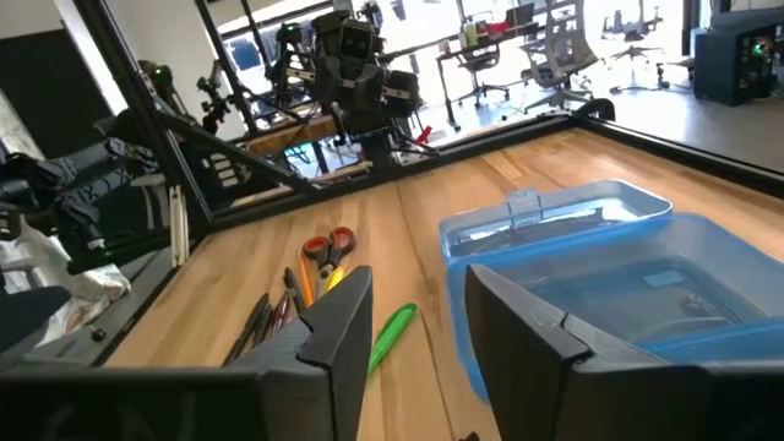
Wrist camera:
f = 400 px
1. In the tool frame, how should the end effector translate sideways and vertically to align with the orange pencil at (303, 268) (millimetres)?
left: 122 and down: 183
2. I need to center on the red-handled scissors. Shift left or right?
left
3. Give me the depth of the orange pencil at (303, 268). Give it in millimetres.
510
